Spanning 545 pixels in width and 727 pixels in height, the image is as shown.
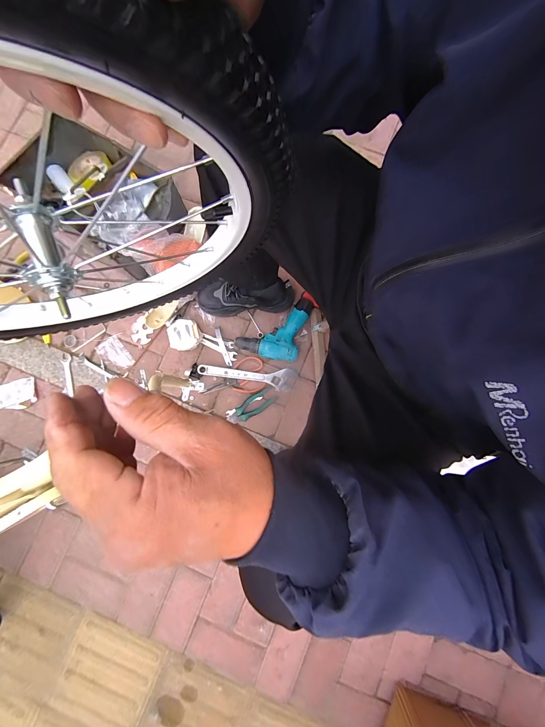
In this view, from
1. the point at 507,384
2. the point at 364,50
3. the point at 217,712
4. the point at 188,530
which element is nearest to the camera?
the point at 188,530

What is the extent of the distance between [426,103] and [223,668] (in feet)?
3.672

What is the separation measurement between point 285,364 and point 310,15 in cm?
71.0

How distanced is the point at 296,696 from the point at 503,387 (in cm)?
100.6

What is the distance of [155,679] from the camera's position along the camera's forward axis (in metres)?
0.712

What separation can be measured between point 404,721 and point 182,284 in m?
1.500

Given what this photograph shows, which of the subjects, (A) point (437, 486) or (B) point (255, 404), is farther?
(B) point (255, 404)

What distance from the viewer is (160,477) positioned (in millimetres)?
132

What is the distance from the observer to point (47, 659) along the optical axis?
27.73 inches

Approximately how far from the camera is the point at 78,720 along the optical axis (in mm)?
683

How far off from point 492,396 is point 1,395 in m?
1.116

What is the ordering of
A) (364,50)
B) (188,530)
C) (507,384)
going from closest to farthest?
1. (188,530)
2. (507,384)
3. (364,50)

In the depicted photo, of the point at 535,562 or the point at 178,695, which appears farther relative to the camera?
the point at 178,695

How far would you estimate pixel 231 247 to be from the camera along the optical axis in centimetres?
34.2

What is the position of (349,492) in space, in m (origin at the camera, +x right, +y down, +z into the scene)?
(0.050, 0.084, 0.187)

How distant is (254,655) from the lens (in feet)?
2.424

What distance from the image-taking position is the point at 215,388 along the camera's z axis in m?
0.841

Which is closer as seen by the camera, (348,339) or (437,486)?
(437,486)

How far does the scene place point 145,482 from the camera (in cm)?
13.0

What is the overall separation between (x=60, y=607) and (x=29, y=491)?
0.393 meters

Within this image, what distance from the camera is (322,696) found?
73.4 centimetres

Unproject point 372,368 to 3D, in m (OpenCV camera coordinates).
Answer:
(0.137, 0.007, 0.388)

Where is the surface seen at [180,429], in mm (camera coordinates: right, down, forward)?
(-47, 34, 146)
